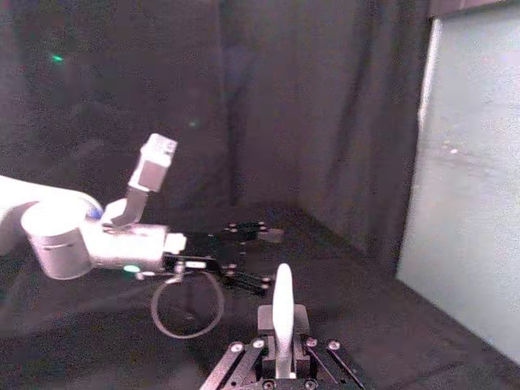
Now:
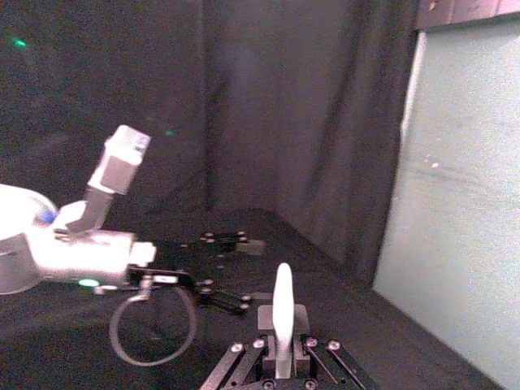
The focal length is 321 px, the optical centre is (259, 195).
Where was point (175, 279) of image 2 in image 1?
[203, 265]
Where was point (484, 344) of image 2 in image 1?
[509, 327]
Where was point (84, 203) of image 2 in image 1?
[125, 201]
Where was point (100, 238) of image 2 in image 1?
[139, 230]
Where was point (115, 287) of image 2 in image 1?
[153, 273]
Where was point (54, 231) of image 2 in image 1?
[102, 225]
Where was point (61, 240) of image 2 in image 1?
[108, 232]
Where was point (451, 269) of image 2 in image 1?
[473, 253]
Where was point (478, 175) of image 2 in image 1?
[497, 160]
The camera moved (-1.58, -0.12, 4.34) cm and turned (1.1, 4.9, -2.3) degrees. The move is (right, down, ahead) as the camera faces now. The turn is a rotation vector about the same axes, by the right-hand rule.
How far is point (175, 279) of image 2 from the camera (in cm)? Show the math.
Match in image 1: (203, 265)
Lens distortion: small
Corrected for the turn = (203, 265) rotated by (-1.1, -4.9, 2.3) degrees = (171, 270)
Shift in y = 270 - 279 = -9 px, too small to triangulate
Estimated depth: about 34.7 cm
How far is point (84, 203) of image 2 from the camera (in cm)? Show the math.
Match in image 1: (125, 201)
Lens distortion: small
Corrected for the turn = (125, 201) rotated by (-1.1, -4.9, 2.3) degrees = (91, 201)
Shift in x = 91 - 84 = 7 px, too small to triangulate
Estimated depth: about 29.3 cm
